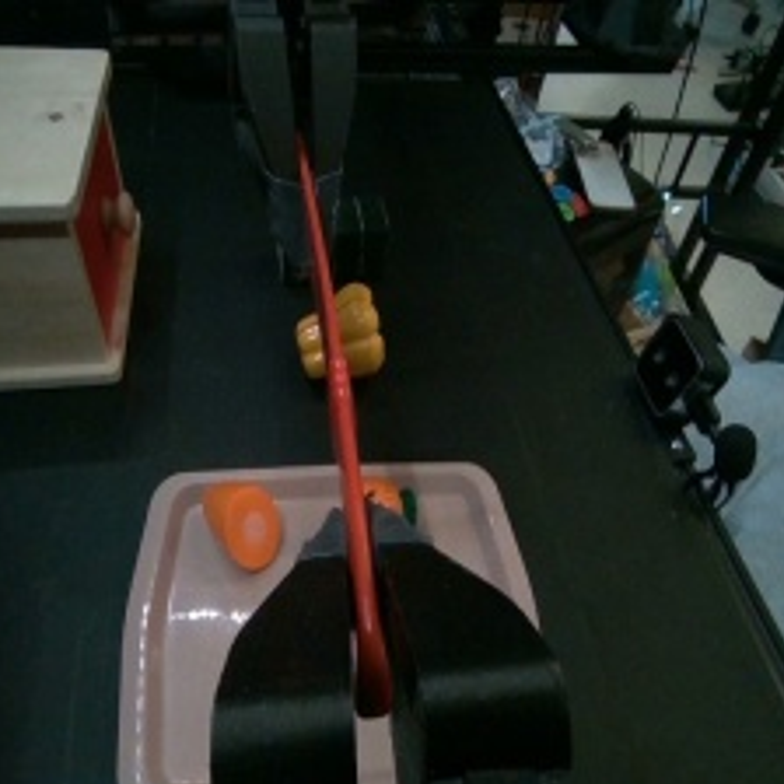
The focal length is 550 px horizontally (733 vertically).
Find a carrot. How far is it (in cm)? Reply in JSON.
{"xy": [246, 519], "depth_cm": 33.0}
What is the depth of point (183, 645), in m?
0.30
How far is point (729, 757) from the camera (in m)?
0.30
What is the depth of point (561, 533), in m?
0.36
